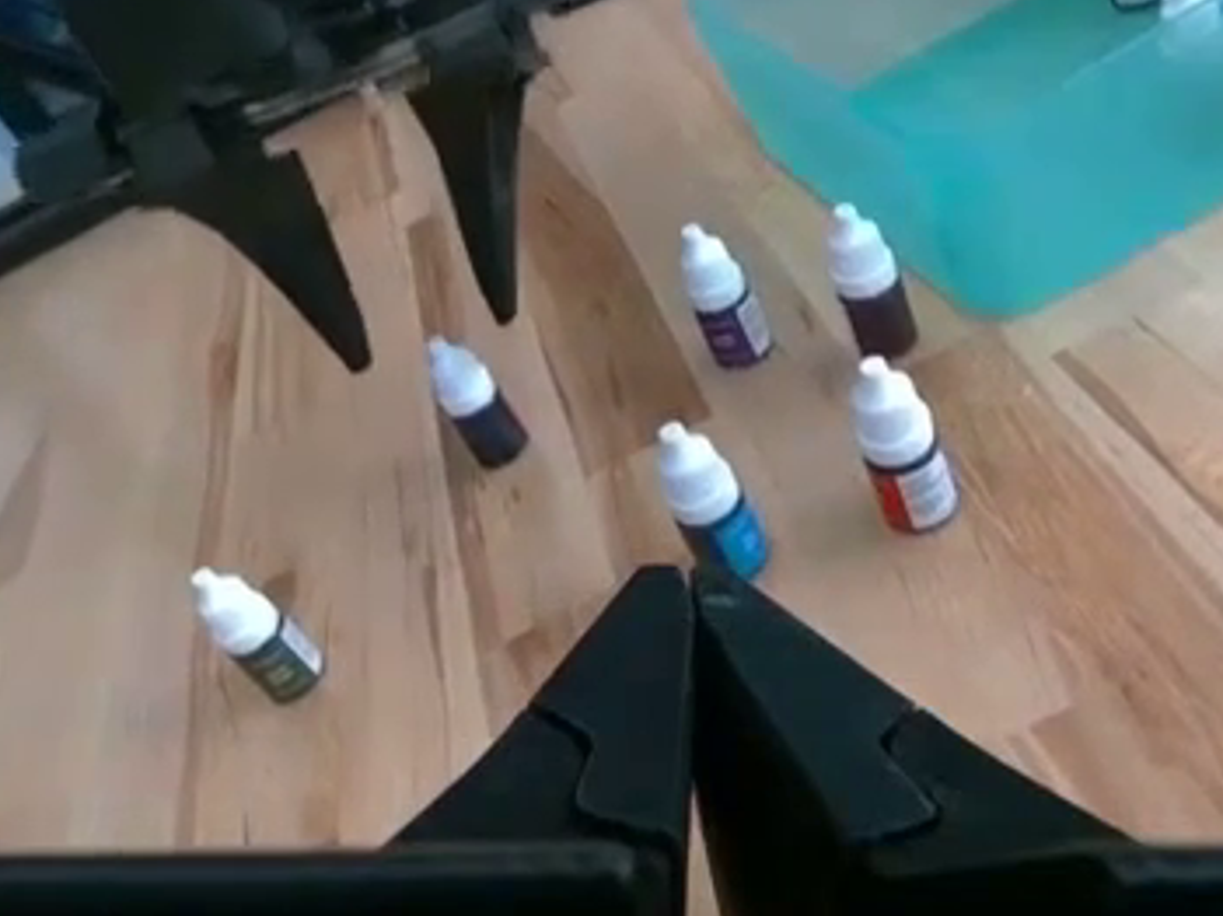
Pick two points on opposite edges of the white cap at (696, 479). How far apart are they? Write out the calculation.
Actual size: about 2.5 cm
Edges: (669, 424), (716, 518)
Size in the image = sqrt((716 - 669)^2 + (518 - 424)^2) = 105 px
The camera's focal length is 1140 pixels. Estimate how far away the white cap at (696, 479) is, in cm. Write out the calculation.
Distance = focal length * actual size / size in the image = 1140 * 2.5 / 105 = 27.1 cm
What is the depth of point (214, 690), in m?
0.35
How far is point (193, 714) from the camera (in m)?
0.34
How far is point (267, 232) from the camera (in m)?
0.33
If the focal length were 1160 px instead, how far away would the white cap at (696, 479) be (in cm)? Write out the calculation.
Distance = focal length * actual size / size in the image = 1160 * 2.5 / 105 = 27.6 cm
